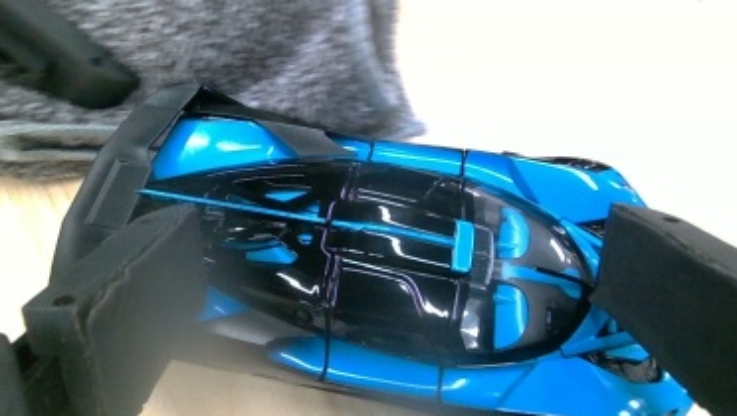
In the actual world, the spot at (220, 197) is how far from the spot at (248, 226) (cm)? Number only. 1.1
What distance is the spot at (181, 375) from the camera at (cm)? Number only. 11.4
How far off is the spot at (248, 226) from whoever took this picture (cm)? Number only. 9.9
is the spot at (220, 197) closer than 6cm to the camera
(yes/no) No.
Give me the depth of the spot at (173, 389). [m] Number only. 0.112
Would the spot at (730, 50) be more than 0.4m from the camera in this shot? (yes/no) No.
